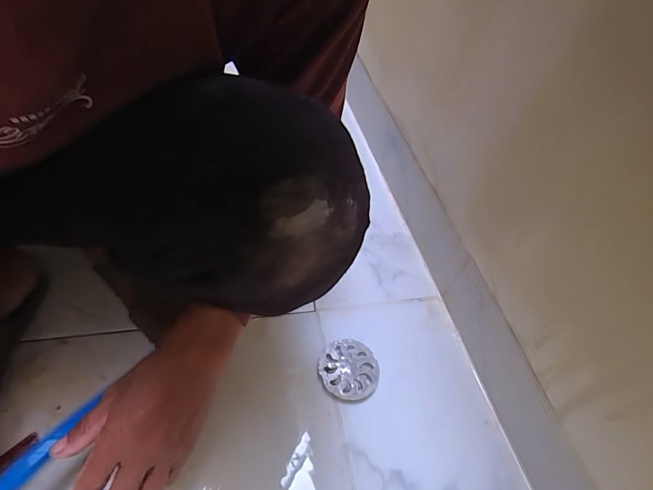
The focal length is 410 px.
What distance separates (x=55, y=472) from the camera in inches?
15.48

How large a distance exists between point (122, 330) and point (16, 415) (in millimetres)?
138

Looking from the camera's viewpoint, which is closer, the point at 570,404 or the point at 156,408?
the point at 156,408

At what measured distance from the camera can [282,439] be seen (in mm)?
460

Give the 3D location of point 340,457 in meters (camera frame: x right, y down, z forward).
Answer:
(0.014, 0.232, 0.453)

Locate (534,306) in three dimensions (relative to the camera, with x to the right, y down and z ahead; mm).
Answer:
(206, 61, 434)

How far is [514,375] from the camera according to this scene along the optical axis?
46.3cm

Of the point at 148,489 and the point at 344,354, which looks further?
the point at 344,354

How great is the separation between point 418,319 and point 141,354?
358 mm

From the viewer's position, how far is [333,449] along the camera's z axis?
0.457 m

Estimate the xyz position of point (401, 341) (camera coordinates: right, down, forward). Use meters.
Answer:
(0.094, 0.123, 0.536)

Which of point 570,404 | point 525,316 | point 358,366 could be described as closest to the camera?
point 570,404

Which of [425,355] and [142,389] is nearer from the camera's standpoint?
[142,389]

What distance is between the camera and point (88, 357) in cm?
46.9

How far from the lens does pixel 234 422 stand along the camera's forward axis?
1.521ft

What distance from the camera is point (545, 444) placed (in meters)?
0.431

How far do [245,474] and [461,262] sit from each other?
13.95 inches

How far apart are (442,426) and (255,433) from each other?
8.47 inches

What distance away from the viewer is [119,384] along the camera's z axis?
0.340 meters

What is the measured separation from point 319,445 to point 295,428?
1.23 inches

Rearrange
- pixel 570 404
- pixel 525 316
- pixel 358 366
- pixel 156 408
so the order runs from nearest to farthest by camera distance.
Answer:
1. pixel 156 408
2. pixel 570 404
3. pixel 525 316
4. pixel 358 366

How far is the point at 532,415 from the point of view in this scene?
1.456 ft

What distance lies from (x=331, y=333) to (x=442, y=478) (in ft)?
0.644
